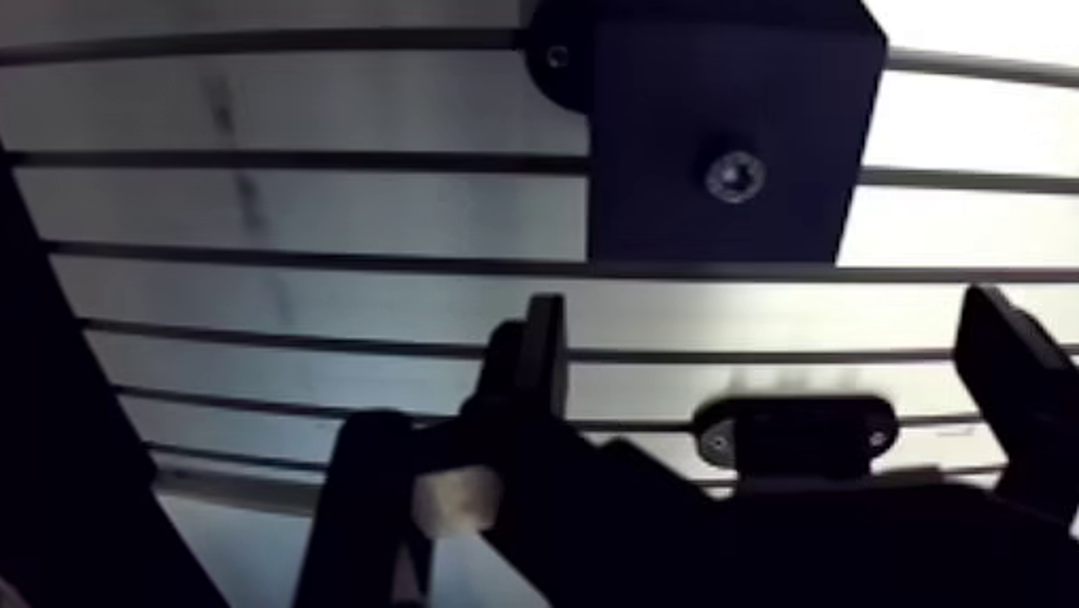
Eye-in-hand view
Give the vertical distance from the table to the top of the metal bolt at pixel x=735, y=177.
It reaches 79 millimetres.
